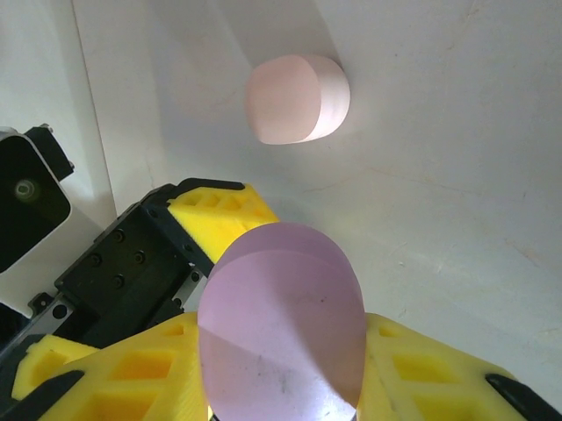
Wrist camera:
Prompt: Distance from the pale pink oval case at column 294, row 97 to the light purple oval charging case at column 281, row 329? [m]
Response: About 0.112 m

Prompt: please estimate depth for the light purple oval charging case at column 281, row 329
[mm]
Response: About 75 mm

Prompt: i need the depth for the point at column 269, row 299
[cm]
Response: About 7.6 cm

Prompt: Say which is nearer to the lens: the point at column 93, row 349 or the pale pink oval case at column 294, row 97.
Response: The point at column 93, row 349

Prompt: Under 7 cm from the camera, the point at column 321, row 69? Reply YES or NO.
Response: NO

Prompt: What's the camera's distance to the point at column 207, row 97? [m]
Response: About 0.263 m

